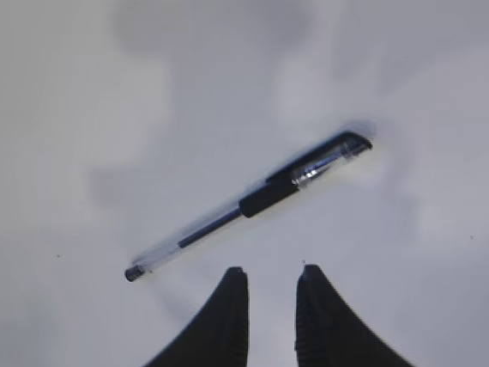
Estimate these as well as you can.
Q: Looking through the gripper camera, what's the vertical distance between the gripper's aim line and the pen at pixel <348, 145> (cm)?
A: Up by 1.5cm.
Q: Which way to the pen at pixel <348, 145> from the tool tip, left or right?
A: Right.
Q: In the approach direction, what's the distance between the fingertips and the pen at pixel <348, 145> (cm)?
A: 7.3cm.
